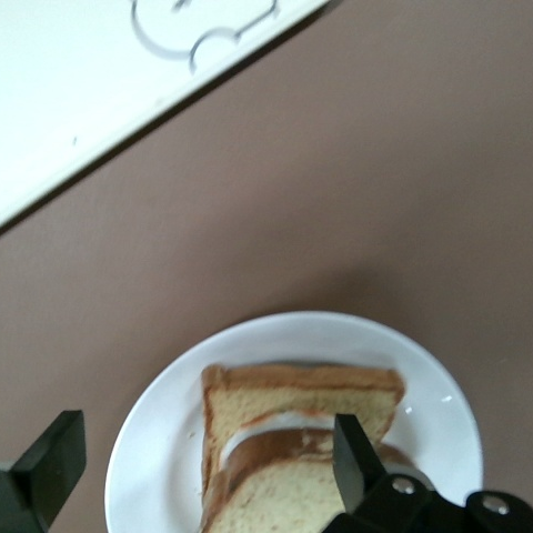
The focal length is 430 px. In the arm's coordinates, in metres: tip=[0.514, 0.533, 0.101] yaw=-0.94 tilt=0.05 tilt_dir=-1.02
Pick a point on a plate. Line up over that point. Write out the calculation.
Plate: at (153, 482)
Going straight down, the gripper lands at: (214, 358)
Error right in the picture ≈ -0.038 m
Error up in the picture ≈ -0.077 m
Picture right, in the arm's axes = (cos(yaw), sin(yaw)) = (cos(-0.94), sin(-0.94)) = (0.590, -0.808)
Picture up, in the arm's axes = (-sin(yaw), cos(yaw)) = (0.808, 0.590)
Move = error right × picture right + error up × picture up = -0.038 × (0.590, -0.808) + (-0.077) × (0.808, 0.590) = (-0.085, -0.015) m
Goal = tip + move = (0.514, 0.533) + (-0.085, -0.015) = (0.429, 0.518) m
Distance to move = √((-0.085)² + (-0.015)²) = 0.086 m
Lined up to begin with (within 0.02 m)? 0.086 ≥ 0.02, so no
